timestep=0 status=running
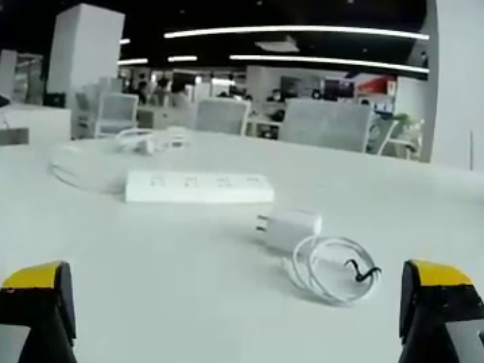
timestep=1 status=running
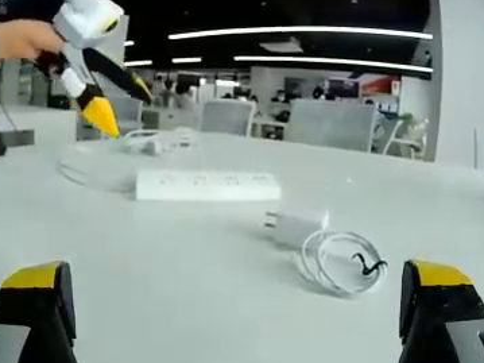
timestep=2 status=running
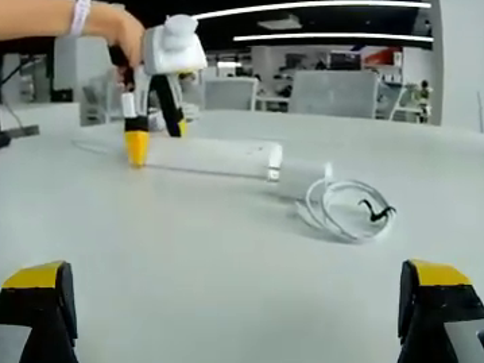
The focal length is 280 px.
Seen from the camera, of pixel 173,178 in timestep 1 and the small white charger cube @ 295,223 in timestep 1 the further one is pixel 173,178 in timestep 1.
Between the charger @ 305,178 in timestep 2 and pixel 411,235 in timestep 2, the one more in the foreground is pixel 411,235 in timestep 2.
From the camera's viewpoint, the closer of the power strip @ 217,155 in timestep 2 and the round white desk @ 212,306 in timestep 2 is the round white desk.
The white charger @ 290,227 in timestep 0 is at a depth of 25.9 cm.
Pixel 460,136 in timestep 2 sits 65.9 cm from the camera.
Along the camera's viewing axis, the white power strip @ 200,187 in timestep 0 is 36.9 cm out.
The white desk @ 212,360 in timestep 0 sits 13.6 cm from the camera.
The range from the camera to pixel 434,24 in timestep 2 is 198.7 cm.
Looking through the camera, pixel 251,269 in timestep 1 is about 23.5 cm away.
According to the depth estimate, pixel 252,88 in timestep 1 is 478.2 cm from the camera.
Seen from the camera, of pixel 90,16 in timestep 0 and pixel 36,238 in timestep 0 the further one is pixel 90,16 in timestep 0.
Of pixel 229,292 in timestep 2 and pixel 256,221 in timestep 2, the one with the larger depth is pixel 256,221 in timestep 2.
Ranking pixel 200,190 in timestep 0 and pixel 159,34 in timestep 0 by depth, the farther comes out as pixel 159,34 in timestep 0.
